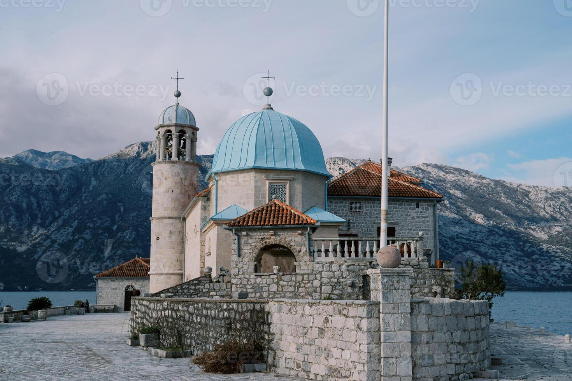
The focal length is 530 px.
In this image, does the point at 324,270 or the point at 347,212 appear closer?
the point at 324,270

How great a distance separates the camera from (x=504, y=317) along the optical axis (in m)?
73.6

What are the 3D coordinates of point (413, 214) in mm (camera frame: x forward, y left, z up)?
(31109, -7424, -1421)

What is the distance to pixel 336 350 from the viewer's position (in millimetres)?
10586

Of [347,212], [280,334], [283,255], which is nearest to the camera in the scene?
[280,334]

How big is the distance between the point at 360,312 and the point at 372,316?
0.25 m

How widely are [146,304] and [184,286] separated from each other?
3.59m

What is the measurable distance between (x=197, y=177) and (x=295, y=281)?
1854 centimetres

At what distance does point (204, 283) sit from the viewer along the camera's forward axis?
74.5ft

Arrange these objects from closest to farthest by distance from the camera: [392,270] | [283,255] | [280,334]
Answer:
1. [392,270]
2. [280,334]
3. [283,255]

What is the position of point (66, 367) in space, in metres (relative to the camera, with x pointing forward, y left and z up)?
(13.09, 5.39, -4.36)

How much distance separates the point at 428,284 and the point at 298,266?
5400mm

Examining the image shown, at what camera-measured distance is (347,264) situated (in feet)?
67.6

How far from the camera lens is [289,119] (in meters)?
28.5

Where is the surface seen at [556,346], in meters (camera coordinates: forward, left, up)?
(18.48, -9.38, -5.42)

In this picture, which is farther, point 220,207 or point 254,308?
point 220,207

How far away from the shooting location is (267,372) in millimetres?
12156

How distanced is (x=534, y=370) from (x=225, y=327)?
7398 mm

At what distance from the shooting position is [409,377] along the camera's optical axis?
9.95 meters

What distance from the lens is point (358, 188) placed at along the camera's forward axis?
31.1 m

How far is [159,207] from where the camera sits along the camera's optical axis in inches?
1437

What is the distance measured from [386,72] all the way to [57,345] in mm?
15076

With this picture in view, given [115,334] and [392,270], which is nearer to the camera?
[392,270]
